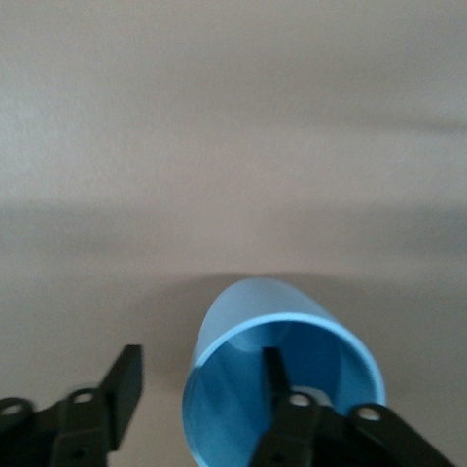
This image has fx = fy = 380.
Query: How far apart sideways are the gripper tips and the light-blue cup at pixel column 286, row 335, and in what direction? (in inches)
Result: Right: 1.9 in
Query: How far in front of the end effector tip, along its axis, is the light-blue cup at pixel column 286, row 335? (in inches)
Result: 2.8 in
